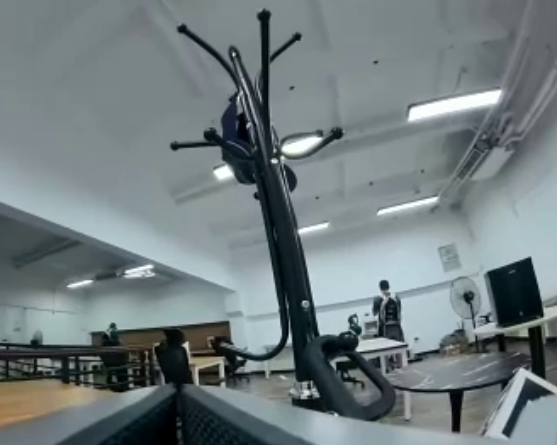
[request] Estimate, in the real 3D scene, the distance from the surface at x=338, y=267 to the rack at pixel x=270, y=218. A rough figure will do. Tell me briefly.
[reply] Roughly 6.0 m.
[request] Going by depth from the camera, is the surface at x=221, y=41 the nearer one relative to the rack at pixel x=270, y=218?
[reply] Nope.
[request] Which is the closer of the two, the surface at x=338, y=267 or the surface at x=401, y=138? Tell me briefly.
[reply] I'd say the surface at x=401, y=138.
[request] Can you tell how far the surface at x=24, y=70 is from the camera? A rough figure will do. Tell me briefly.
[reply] Somewhere near 1.7 m.
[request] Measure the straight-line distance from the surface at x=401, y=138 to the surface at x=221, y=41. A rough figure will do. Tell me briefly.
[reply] roughly 3.1 m
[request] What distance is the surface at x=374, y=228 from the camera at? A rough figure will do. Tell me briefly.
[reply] 6.4 m or so.
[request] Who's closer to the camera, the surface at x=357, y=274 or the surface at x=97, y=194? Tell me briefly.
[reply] That would be the surface at x=97, y=194.
